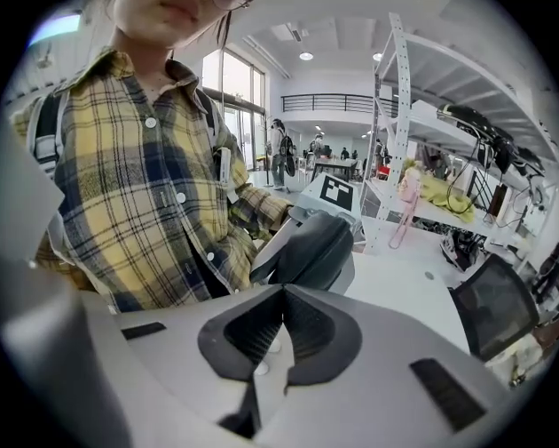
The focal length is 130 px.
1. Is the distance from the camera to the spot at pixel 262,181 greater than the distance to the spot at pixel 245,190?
yes
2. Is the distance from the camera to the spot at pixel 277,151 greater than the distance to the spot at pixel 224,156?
yes
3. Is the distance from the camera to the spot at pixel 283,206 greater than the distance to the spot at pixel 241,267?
yes
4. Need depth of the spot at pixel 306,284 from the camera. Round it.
approximately 0.10 meters
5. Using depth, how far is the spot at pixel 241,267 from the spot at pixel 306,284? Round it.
approximately 0.19 meters
